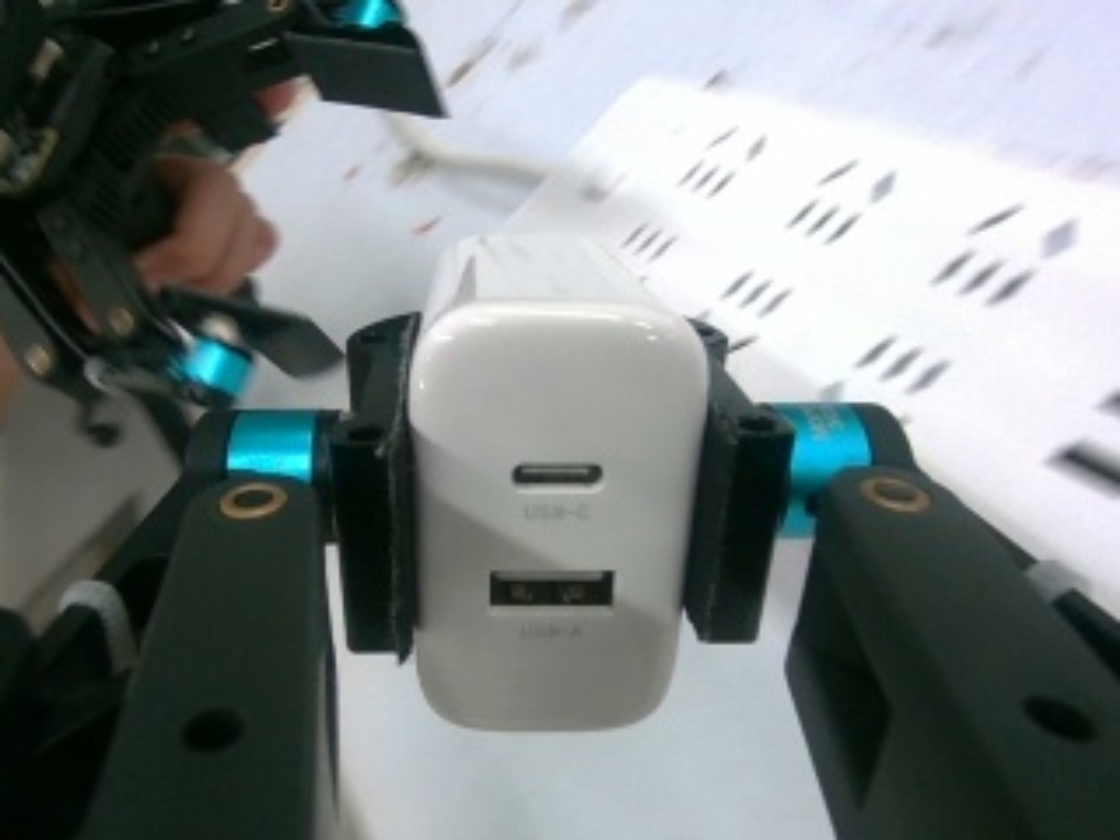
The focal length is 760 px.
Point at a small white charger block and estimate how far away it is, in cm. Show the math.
Position in the image: (558, 365)
Endpoints: (418, 484), (694, 484)
Span in pixels = 694 - 418 = 276 px
Real span ~ 3.2 cm
Depth = focal length * real span / span in pixels = 760 * 3.2 / 276 = 8.8 cm
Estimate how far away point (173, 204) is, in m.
0.247
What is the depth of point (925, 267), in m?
0.172
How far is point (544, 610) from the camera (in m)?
0.094
